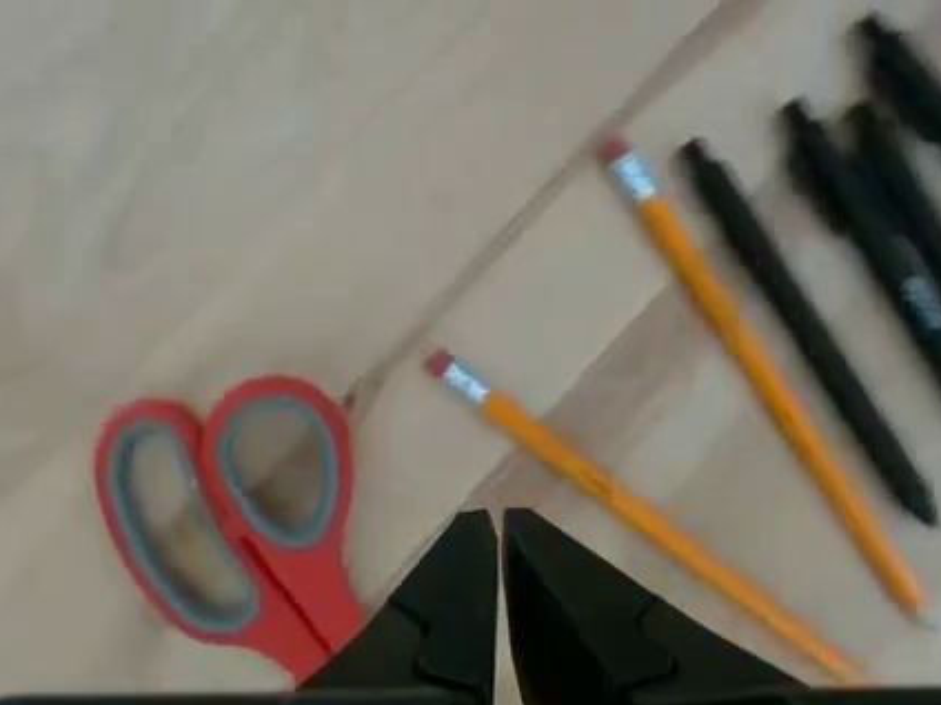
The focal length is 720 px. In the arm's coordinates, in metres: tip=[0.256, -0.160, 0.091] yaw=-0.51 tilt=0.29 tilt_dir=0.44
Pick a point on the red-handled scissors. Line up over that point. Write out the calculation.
Red-handled scissors: pixel (231, 522)
Where the gripper would land: (402, 433)
Error right in the picture ≈ -0.048 m
Error up in the picture ≈ -0.020 m
Picture right, in the arm's axes = (cos(yaw), sin(yaw)) = (cos(-0.51), sin(-0.51)) = (0.873, -0.488)
Picture up, in the arm's axes = (-sin(yaw), cos(yaw)) = (0.488, 0.873)
Move = error right * picture right + error up * picture up = -0.048 * (0.873, -0.488) + (-0.020) * (0.488, 0.873) = (-0.052, 0.006) m
New position = tip + move = (0.256, -0.160) + (-0.052, 0.006) = (0.204, -0.154) m
Distance to move = sqrt((-0.052)^2 + 0.006^2) = 0.052 m
Already lined up (within 0.02 m)? 0.052 >= 0.02, so no
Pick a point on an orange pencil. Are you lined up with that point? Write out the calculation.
Orange pencil: pixel (633, 506)
Where the gripper would land: (402, 433)
Error right in the picture ≈ 0.069 m
Error up in the picture ≈ -0.023 m
Picture right, in the arm's axes = (cos(yaw), sin(yaw)) = (cos(-0.51), sin(-0.51)) = (0.873, -0.488)
Picture up, in the arm's axes = (-sin(yaw), cos(yaw)) = (0.488, 0.873)
Move = error right * picture right + error up * picture up = 0.069 * (0.873, -0.488) + (-0.023) * (0.488, 0.873) = (0.049, -0.054) m
New position = tip + move = (0.256, -0.160) + (0.049, -0.054) = (0.305, -0.214) m
Distance to move = sqrt(0.049^2 + (-0.054)^2) = 0.073 m
Lined up (within 0.02 m)? 0.073 >= 0.02, so no
